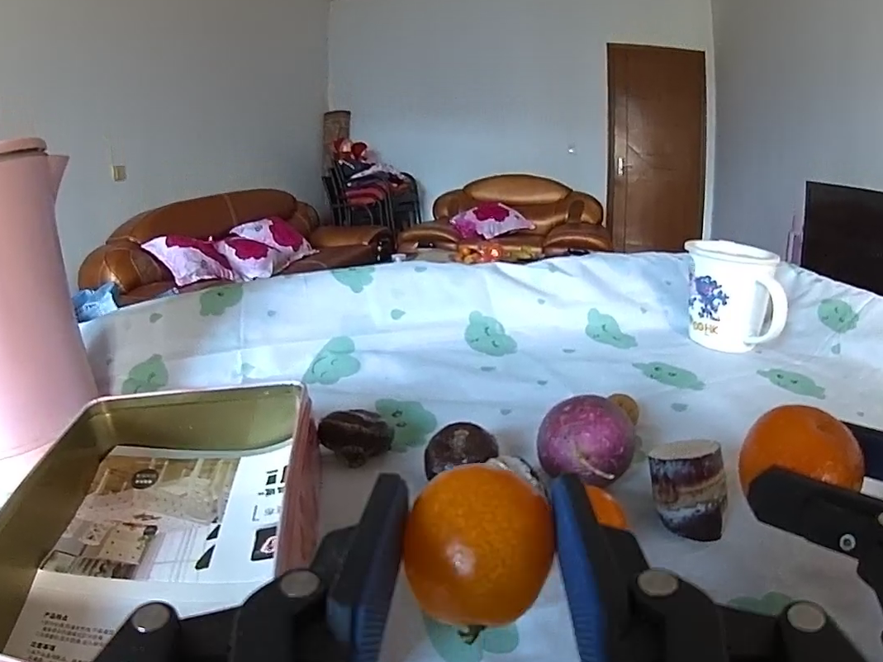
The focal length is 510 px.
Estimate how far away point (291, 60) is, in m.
3.589
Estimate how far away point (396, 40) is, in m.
3.962
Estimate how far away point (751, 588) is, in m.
0.181
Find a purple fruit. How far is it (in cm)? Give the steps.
Location: (586, 435)
Opposite edges: (540, 428), (634, 448)
Size in the image = sqrt((634 - 540)^2 + (448 - 428)^2) = 96 px
Physical size ≈ 4.9 cm
Depth = focal length * physical size / size in the image = 510 * 4.9 / 96 = 26.0 cm
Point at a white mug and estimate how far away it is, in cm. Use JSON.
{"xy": [733, 278], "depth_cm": 41.9}
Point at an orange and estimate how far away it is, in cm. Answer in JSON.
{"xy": [477, 546], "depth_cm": 10.0}
